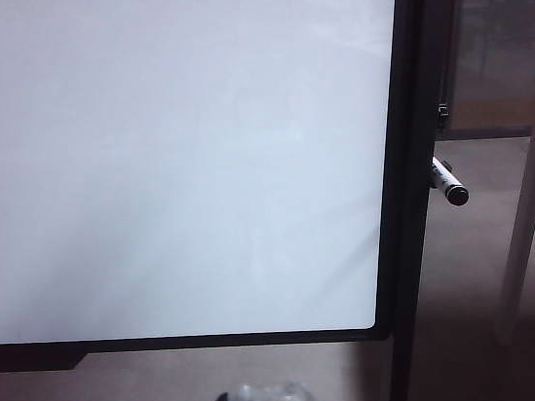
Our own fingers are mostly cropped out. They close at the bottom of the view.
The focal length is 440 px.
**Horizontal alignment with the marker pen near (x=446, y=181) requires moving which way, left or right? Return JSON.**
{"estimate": "right"}

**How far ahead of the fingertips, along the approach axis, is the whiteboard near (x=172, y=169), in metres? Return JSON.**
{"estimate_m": 0.296}

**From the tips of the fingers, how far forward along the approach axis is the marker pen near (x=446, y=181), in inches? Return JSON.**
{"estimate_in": 10.4}

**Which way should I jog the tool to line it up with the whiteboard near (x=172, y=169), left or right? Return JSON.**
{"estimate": "left"}

